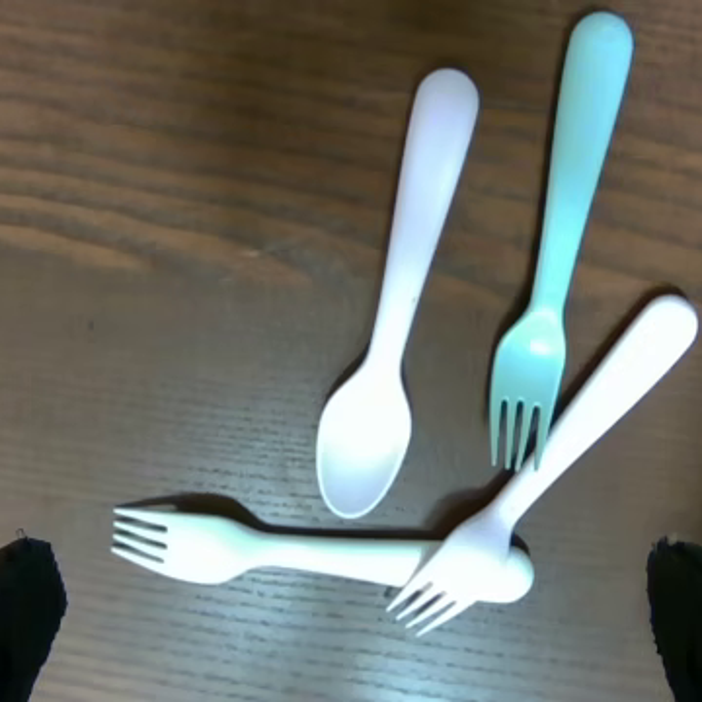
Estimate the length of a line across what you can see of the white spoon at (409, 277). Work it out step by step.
True span ≈ 16.0 cm
Opposite edges: (339, 515), (468, 78)
Span in pixels = √((468 − 339)² + (515 − 78)²) = 456 px
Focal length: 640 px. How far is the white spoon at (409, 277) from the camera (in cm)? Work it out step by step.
Depth = focal length × true span ÷ span in pixels = 640 × 16.0 ÷ 456 = 22.5 cm
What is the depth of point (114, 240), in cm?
22.6
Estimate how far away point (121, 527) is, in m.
0.238
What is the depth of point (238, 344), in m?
0.232
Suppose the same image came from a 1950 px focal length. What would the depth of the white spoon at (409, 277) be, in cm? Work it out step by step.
Depth = focal length × true span ÷ span in pixels = 1950 × 16.0 ÷ 456 = 68.4 cm
